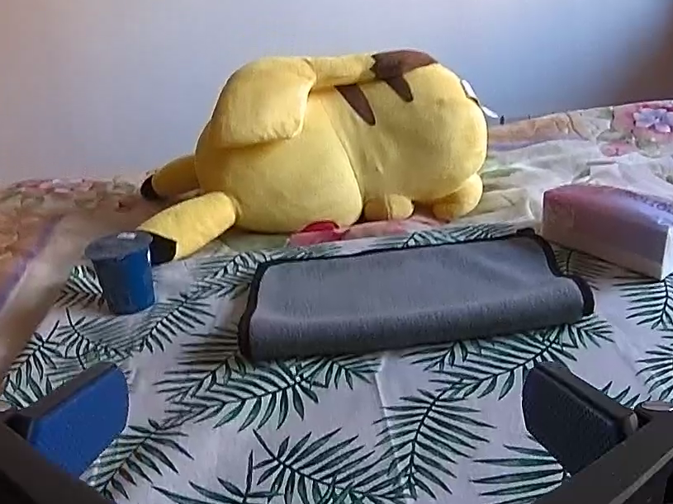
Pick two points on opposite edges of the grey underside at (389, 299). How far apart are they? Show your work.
Physical size ~ 26.6 cm
Endpoints: (251, 314), (571, 280)
Size in the image = sqrt((571 - 251)**2 + (314 - 280)**2) = 322 px
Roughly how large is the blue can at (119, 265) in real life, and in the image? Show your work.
Physical size ~ 7.7 cm
Endpoints: (117, 233), (123, 314)
Size in the image = sqrt((123 - 117)**2 + (314 - 233)**2) = 81 px
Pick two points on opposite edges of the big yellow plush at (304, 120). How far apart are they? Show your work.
Physical size ~ 20.5 cm
Endpoints: (296, 58), (319, 220)
Size in the image = sqrt((319 - 296)**2 + (220 - 58)**2) = 164 px
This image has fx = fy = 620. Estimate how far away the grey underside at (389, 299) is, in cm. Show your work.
Distance from the camera = focal length * physical size / size in the image = 620 * 26.6 / 322 = 51.2 cm
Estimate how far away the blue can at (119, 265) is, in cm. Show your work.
Distance from the camera = focal length * physical size / size in the image = 620 * 7.7 / 81 = 58.9 cm
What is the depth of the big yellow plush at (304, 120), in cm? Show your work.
Distance from the camera = focal length * physical size / size in the image = 620 * 20.5 / 164 = 77.5 cm
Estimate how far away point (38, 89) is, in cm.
167.6
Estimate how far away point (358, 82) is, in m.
0.767
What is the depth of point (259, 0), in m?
1.627
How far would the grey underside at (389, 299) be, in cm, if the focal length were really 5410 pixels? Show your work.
Distance from the camera = focal length * physical size / size in the image = 5410 * 26.6 / 322 = 446.9 cm
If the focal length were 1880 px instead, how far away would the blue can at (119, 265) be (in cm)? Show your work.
Distance from the camera = focal length * physical size / size in the image = 1880 * 7.7 / 81 = 178.7 cm
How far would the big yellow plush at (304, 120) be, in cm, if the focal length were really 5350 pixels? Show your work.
Distance from the camera = focal length * physical size / size in the image = 5350 * 20.5 / 164 = 668.8 cm
